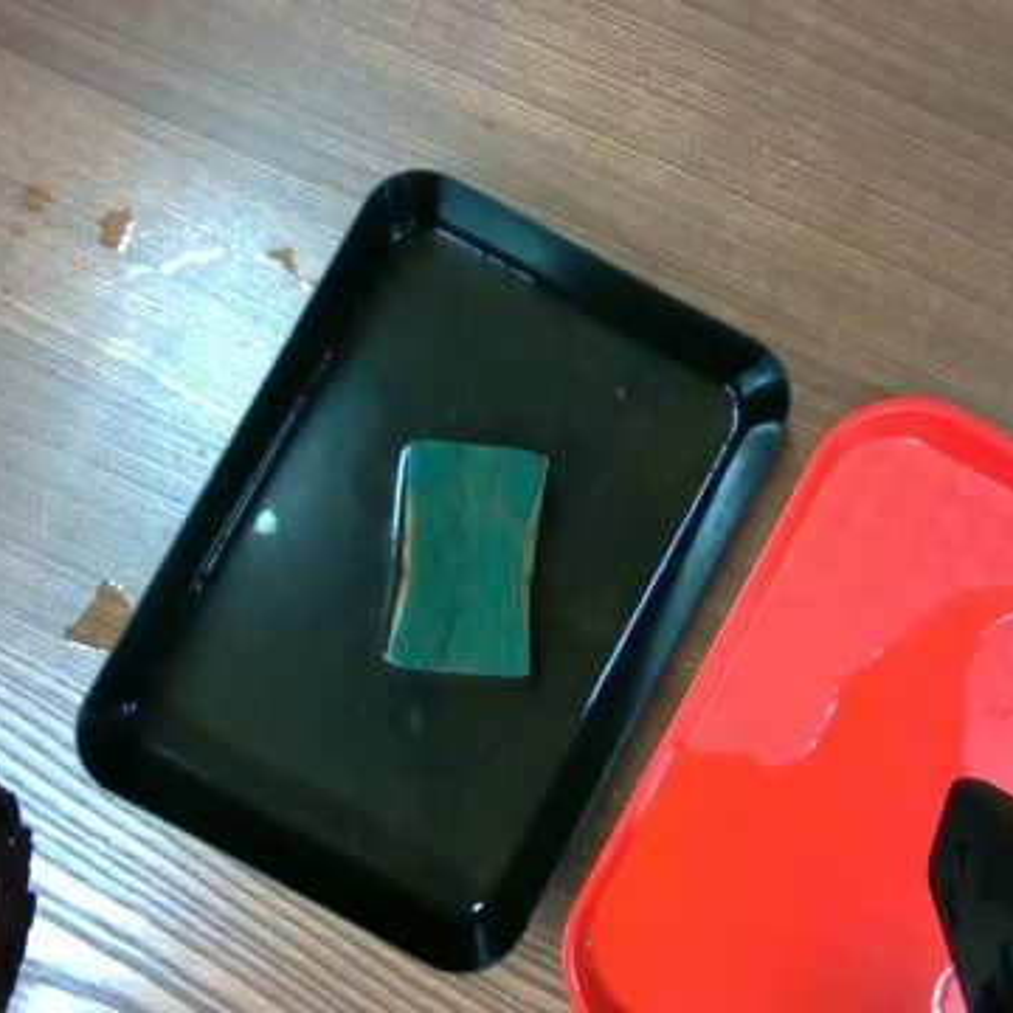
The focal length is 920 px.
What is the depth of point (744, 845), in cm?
38.2
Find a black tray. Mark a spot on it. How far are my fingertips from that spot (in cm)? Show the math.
Where the fingertips would meet: at (471, 831), depth ≈ 9.5 cm
Black tray: at (395, 783), depth ≈ 38.0 cm
Ahead = object depth - fingertip depth = 38.0 - 9.5 = 28.5 cm
Right of the fingertips ≈ -3.4 cm
Down from the fingertips ≈ 8.1 cm
Straight-line distance = √(ahead² + right² + down²) = √(28.5² + (-3.4)² + 8.1²) = 29.8 cm
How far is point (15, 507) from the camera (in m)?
0.385
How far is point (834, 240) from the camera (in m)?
0.405
